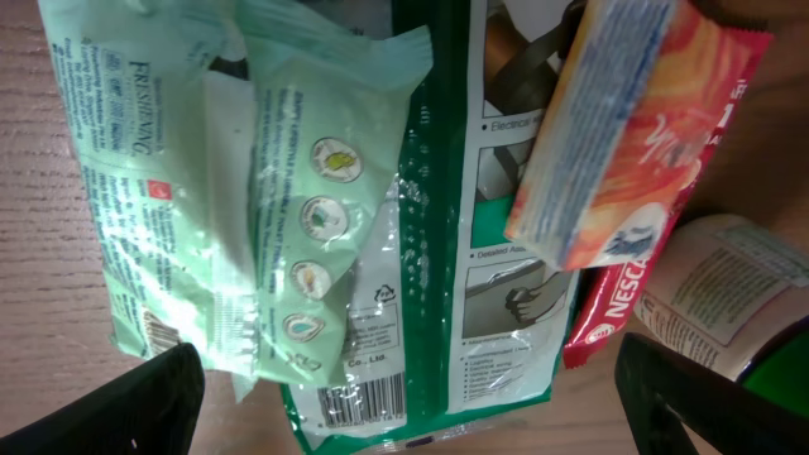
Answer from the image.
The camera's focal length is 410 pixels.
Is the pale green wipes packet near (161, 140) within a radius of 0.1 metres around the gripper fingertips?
yes
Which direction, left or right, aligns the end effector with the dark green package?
right
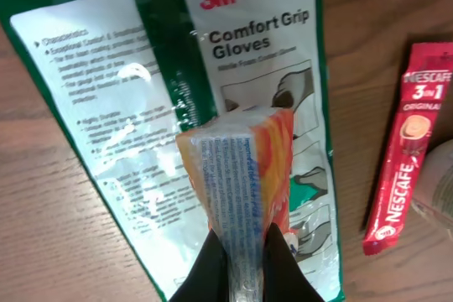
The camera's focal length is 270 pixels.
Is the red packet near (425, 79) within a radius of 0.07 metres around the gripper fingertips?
no
